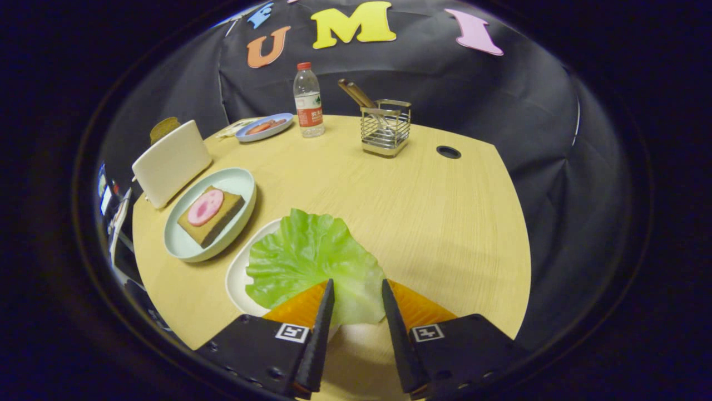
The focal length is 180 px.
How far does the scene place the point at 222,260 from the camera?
16.6 centimetres

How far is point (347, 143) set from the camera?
15.08 inches

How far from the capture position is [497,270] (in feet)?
0.475

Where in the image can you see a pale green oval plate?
[183,245]

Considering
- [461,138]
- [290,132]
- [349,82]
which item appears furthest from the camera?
[290,132]

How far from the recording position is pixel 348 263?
155 mm

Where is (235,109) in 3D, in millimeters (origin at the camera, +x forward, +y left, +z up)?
(765, 809, 693)

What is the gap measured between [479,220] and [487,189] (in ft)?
0.309

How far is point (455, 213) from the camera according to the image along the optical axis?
21.5 centimetres

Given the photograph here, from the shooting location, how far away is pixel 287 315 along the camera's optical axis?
0.076 meters

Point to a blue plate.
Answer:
(266, 128)

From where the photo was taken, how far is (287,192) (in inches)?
10.24

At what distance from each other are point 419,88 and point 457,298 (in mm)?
671

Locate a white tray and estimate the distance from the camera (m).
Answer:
(240, 278), 0.145 m

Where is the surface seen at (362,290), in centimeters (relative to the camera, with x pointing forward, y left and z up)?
(13.4, -0.1, -8.3)

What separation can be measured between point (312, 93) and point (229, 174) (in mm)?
273

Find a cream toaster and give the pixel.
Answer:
(171, 161)

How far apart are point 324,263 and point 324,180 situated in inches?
6.51

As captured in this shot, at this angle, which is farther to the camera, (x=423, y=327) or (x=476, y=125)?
(x=476, y=125)

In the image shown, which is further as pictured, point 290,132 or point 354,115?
point 354,115

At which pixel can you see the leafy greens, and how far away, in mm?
(311, 262), 156 mm

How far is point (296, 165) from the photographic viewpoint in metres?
0.321
